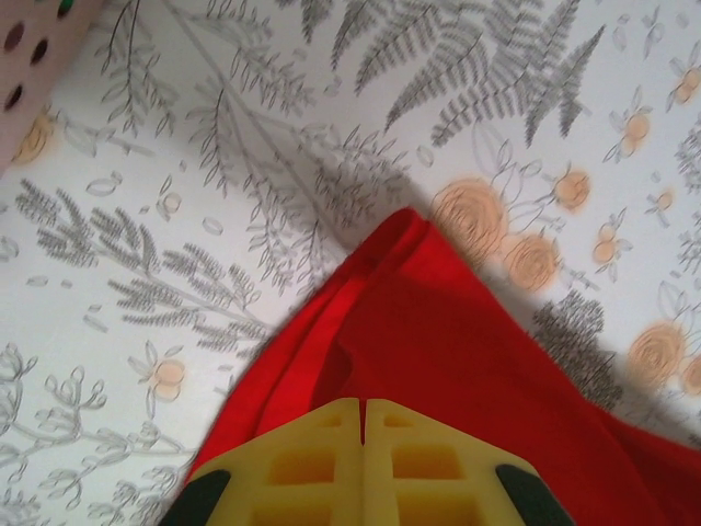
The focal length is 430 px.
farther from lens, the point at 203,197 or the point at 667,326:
point at 667,326
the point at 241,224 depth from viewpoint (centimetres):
16.4
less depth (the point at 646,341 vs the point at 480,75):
point at 480,75
